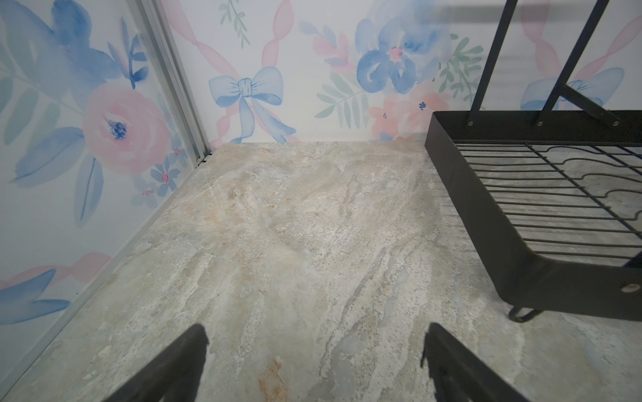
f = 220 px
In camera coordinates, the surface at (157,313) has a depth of 206 millimeters.
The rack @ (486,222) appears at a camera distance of 198 millimeters.
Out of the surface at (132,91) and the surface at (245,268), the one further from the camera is the surface at (132,91).
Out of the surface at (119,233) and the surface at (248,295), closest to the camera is the surface at (248,295).
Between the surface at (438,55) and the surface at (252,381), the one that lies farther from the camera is the surface at (438,55).
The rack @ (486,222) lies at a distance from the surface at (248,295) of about 224 millimeters.
